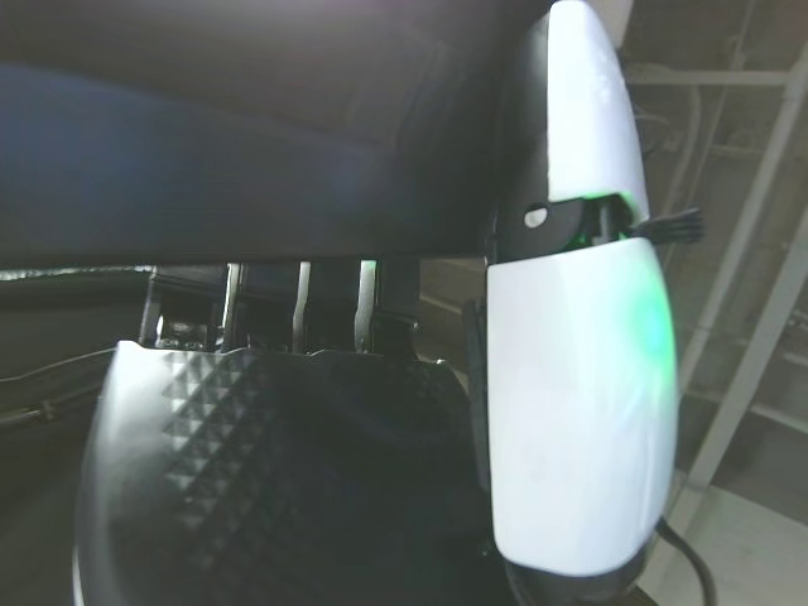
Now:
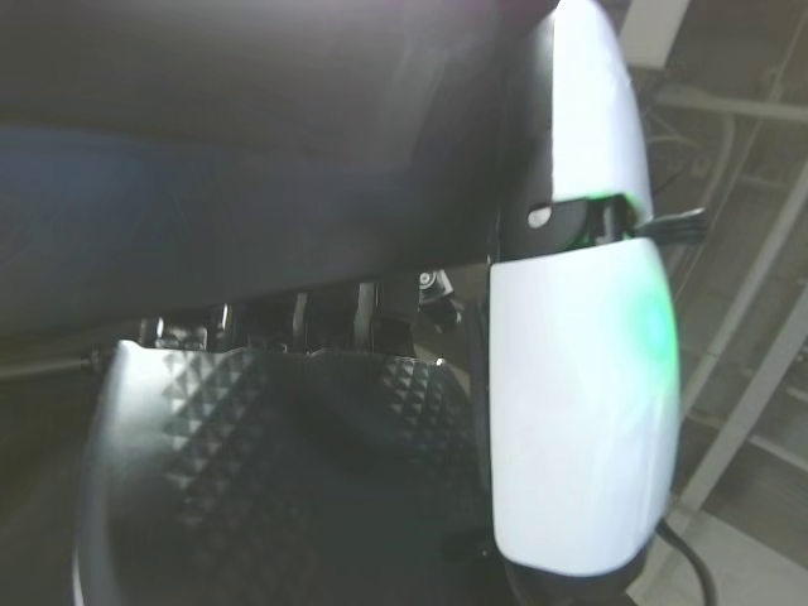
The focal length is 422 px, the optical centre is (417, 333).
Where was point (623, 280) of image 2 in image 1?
moved
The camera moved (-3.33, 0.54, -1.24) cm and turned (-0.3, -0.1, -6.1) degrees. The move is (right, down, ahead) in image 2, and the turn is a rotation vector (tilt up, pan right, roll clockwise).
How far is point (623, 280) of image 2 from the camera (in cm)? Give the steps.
Same point in image 1: it moved, so can't triangulate
Depth ≈ 6.5 cm
